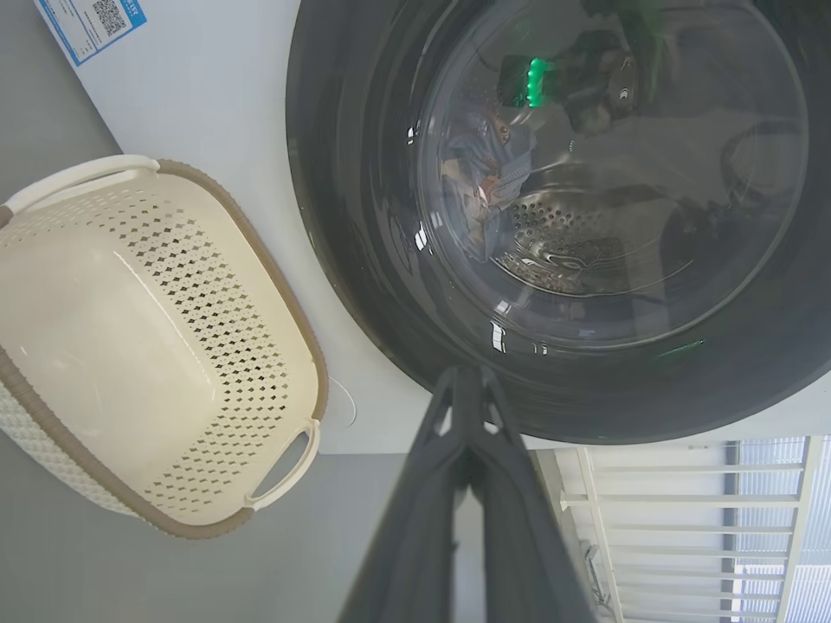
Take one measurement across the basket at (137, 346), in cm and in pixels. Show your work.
Actual size ≈ 28.2 cm
Edges: (22, 191), (258, 509)
Size in the image = √((258 - 22)² + (509 - 191)²) = 396 px
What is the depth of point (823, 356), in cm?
31.5
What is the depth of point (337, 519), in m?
0.629
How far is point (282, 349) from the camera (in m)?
0.454
